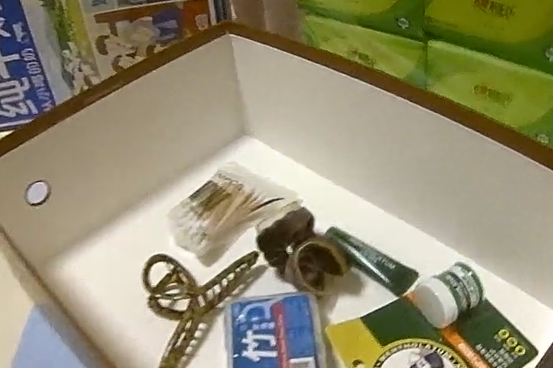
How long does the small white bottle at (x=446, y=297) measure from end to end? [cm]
4.3 centimetres

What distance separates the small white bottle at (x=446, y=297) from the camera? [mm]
336 millimetres

